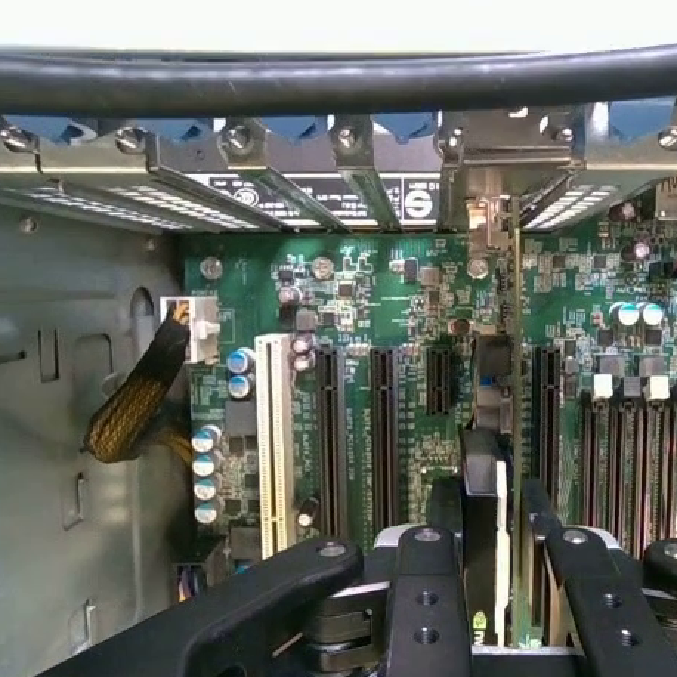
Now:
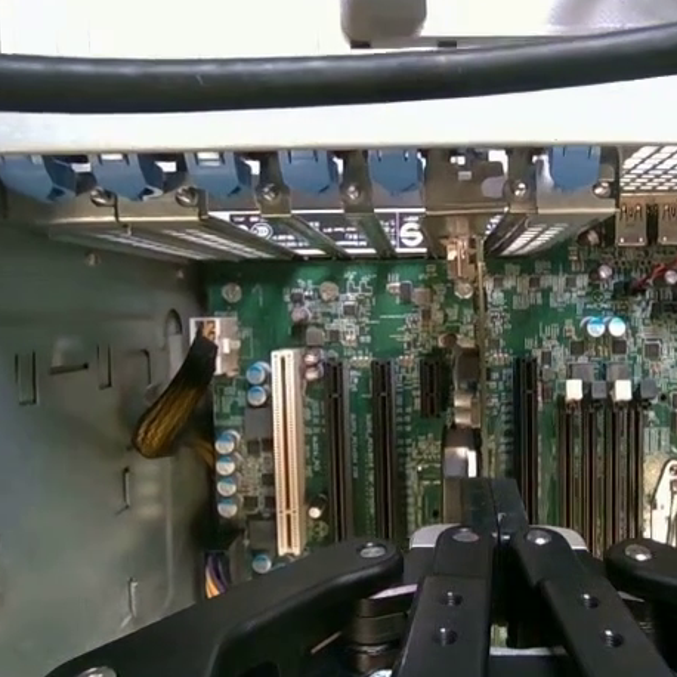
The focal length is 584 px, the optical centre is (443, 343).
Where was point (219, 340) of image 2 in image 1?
[194, 323]
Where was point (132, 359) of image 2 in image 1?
[88, 346]
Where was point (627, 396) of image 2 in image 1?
[664, 394]
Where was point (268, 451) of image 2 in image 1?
[252, 449]
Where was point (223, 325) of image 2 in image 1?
[201, 306]
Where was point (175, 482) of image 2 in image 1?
[144, 483]
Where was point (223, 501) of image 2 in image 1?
[201, 506]
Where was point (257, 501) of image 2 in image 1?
[240, 505]
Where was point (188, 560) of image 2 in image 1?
[160, 572]
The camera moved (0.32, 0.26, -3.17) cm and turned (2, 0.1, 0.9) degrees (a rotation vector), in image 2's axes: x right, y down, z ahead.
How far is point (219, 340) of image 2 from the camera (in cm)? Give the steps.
Match in image 1: (194, 323)
Lens distortion: small
Corrected for the turn = (194, 323) rotated by (-2, -0.1, -0.9) degrees = (193, 347)
Shift in x = 193 − 219 = -26 px
Pixels from centre = 193 − 443 = -250 px
Depth = (focal length × move right − pixels from centre × move ahead) ÷ shift = (584 × 0.32 − (-250) × (-3.17)) ÷ (-26) = (186.88 − 792.5) ÷ (-26) = -605.62 ÷ (-26) = 23.3 cm
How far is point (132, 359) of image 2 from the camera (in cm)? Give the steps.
Match in image 1: (88, 346)
Lens distortion: small
Corrected for the turn = (88, 346) rotated by (-2, -0.1, -0.9) degrees = (87, 372)
Shift in x = 87 − 132 = -45 px
Pixels from centre = 87 − 443 = -356 px
Depth = (focal length × move right − pixels from centre × move ahead) ÷ shift = (584 × 0.32 − (-356) × (-3.17)) ÷ (-45) = (186.88 − 1128.52) ÷ (-45) = -941.64 ÷ (-45) = 20.9 cm
